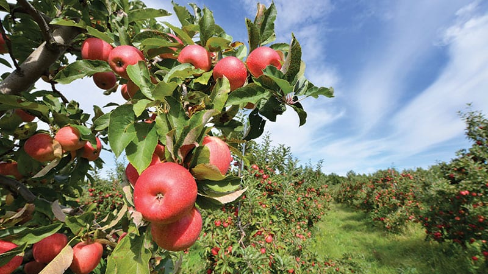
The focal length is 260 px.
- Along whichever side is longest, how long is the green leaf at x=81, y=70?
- about 9.6 centimetres
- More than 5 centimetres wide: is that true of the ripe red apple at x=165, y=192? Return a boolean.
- true
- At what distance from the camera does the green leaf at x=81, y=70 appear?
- about 44.2 centimetres
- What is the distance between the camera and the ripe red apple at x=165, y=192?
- about 30.1 centimetres
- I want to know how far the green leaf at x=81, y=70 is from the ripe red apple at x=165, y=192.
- about 29.1 centimetres
